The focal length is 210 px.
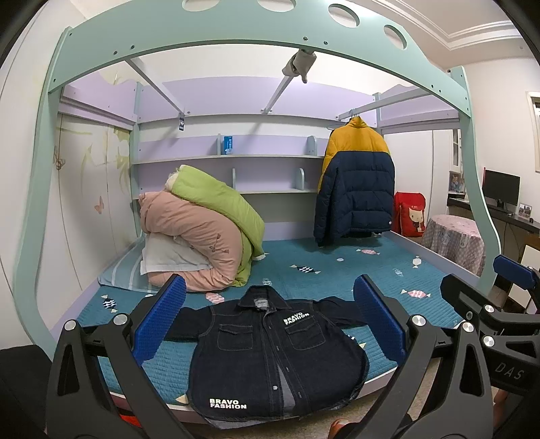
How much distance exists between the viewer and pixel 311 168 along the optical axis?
57.49 inches

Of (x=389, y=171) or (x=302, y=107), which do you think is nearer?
(x=389, y=171)

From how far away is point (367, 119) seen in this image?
4.788 ft

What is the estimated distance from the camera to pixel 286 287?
38.24 inches

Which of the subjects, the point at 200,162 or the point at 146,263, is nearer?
the point at 146,263

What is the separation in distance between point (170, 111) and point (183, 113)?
0.504ft

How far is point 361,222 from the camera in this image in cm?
130.1

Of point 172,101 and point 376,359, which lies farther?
point 172,101

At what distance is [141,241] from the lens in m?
1.265

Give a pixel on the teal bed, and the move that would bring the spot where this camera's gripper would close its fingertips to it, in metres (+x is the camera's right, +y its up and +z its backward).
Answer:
(337,267), offset (0.393, -0.254, -1.016)

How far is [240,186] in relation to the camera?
4.680 feet

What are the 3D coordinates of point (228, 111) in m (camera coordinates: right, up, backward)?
(-0.295, 0.749, -1.299)

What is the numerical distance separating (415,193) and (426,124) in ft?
2.984

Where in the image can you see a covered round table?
(452, 240)

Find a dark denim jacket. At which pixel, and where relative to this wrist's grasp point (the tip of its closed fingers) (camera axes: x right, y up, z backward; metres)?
(270, 351), offset (-0.001, -0.393, -0.433)

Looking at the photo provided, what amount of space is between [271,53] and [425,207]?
214.4 centimetres

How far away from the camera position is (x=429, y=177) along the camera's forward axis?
174.9cm

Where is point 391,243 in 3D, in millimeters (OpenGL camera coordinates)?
(943, -197, -1412)

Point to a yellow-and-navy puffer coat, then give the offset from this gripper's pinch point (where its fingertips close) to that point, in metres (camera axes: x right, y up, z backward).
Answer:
[354, 189], offset (0.542, 0.218, -1.120)

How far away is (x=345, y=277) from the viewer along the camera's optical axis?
103.7 cm

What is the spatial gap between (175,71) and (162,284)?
1462mm
